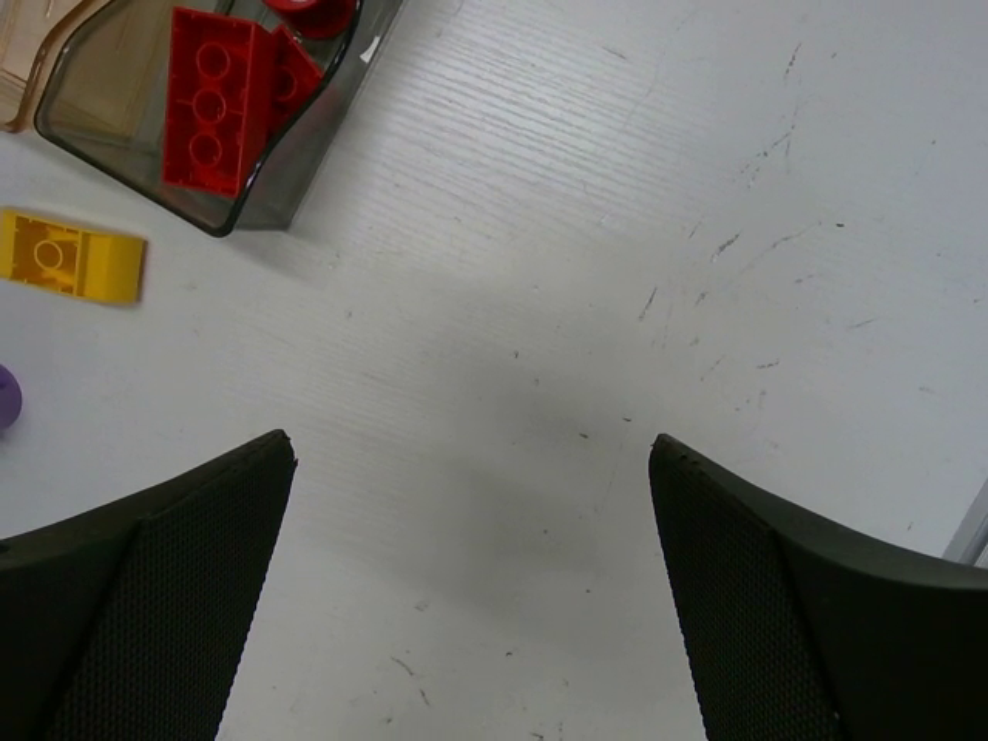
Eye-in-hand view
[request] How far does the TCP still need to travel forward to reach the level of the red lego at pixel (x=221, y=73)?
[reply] Close to 150 millimeters.
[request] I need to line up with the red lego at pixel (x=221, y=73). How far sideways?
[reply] From here, 98 millimeters left.
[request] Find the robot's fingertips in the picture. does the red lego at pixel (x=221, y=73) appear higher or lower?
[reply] The red lego at pixel (x=221, y=73) is higher in the picture.
